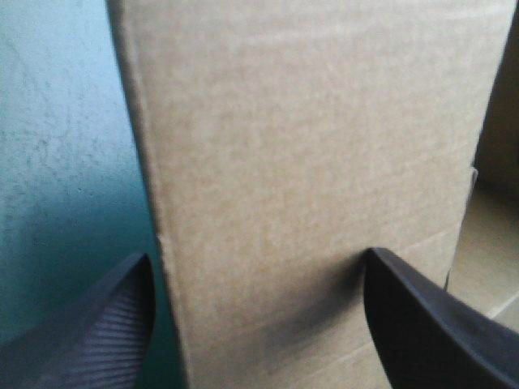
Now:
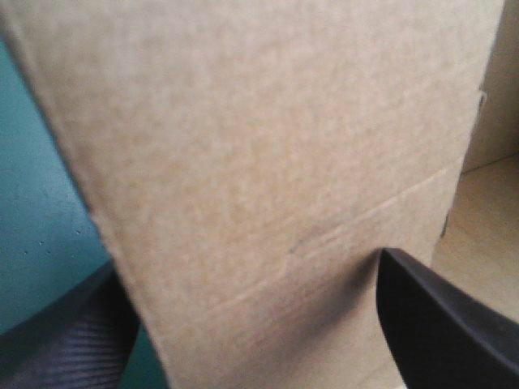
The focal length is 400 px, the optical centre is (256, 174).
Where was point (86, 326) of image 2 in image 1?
on the gripper
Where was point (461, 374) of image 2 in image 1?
on the gripper
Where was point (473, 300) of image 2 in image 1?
on the gripper
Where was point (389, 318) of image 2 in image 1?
on the gripper
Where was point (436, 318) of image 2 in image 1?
on the gripper
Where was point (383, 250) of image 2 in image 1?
on the gripper
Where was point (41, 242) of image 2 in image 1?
out of view
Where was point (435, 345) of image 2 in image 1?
on the gripper
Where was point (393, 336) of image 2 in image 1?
on the gripper
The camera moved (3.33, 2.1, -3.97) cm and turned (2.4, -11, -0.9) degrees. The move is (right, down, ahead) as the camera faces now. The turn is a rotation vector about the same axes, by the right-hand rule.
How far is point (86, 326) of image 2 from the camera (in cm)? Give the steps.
In image 1: it moves with the camera, so can't triangulate
Depth by eye ~ 8.5 cm
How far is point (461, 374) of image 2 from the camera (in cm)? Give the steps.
In image 1: it moves with the camera, so can't triangulate
Depth by eye ~ 7.5 cm
